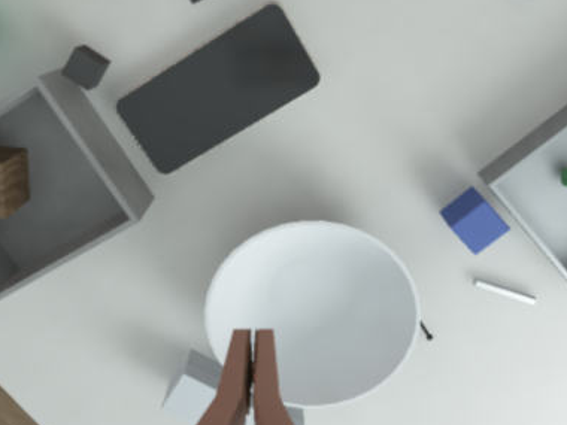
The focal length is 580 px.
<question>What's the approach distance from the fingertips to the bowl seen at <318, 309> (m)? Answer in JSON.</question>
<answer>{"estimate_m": 0.287}</answer>
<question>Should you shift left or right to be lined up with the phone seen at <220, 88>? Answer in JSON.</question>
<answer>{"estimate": "left"}</answer>
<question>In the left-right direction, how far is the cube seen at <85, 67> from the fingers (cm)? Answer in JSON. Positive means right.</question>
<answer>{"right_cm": -13.3}</answer>
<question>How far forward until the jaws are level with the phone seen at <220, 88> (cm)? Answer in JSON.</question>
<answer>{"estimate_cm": 28.7}</answer>
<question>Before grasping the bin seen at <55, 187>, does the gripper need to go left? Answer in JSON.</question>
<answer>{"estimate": true}</answer>
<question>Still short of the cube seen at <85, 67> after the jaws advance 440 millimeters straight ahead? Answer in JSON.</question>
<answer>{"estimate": false}</answer>
